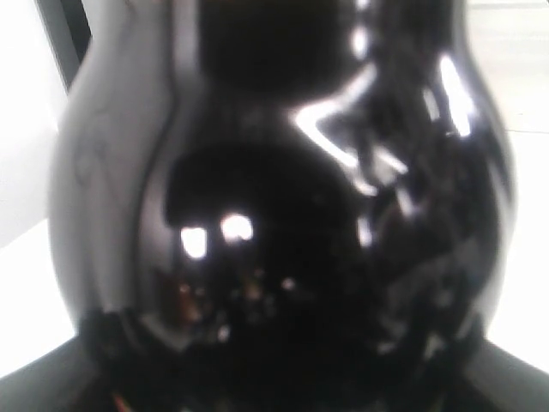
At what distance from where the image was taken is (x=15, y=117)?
2.806 ft

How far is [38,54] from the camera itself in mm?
867

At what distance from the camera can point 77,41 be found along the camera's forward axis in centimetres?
90.8

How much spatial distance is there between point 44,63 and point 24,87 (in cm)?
6.5

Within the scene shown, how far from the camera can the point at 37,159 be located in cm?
91.5

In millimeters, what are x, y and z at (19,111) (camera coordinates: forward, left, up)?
(861, 512, 153)

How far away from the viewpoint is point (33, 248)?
18.90 inches

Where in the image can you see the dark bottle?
[282,215]

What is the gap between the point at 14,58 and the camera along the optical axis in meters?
0.83

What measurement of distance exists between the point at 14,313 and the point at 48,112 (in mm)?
629

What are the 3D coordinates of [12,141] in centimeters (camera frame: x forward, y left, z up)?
(86.2, 52.7, 9.3)

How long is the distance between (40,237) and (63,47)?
0.55 m

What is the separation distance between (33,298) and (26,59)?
2.040 ft

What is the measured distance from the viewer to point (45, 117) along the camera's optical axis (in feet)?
2.98

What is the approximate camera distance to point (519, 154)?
0.53 m
